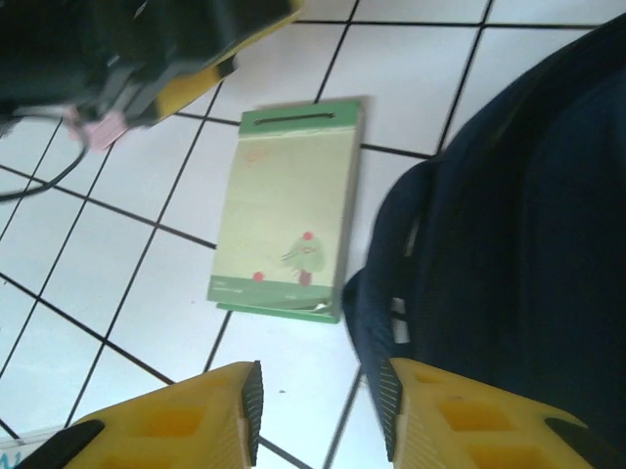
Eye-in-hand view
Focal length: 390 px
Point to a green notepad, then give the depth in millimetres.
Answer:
[291, 211], 252 mm
